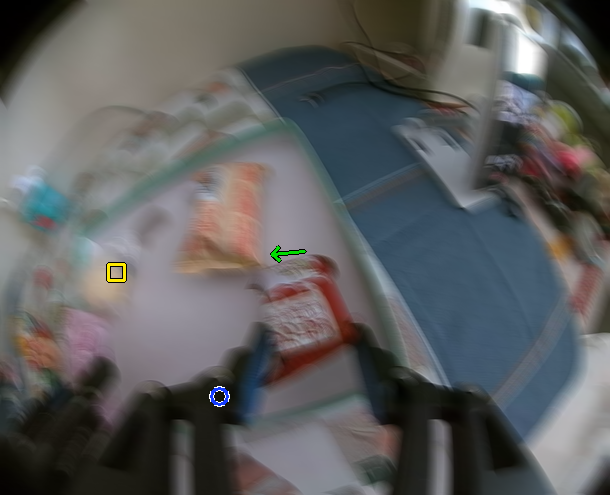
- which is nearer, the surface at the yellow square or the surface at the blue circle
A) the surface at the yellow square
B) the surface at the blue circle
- B
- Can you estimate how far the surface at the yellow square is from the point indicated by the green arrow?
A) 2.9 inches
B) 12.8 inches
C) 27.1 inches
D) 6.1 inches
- D
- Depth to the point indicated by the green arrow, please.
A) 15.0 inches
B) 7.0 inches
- B
